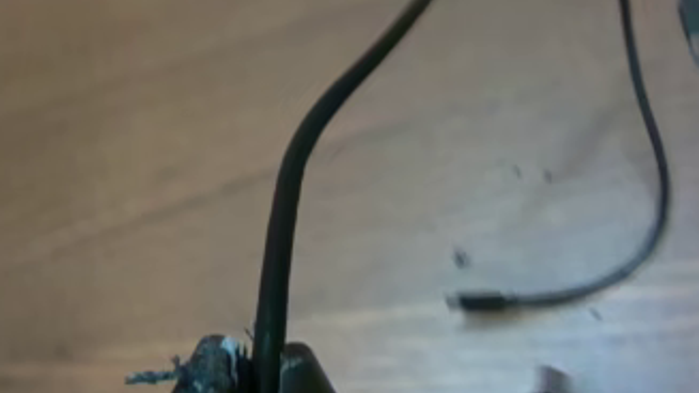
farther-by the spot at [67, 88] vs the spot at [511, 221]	14 cm.
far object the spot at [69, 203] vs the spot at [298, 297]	The spot at [69, 203].
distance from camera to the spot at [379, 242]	43 cm.
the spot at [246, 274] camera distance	45 cm.
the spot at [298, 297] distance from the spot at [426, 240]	9 cm.
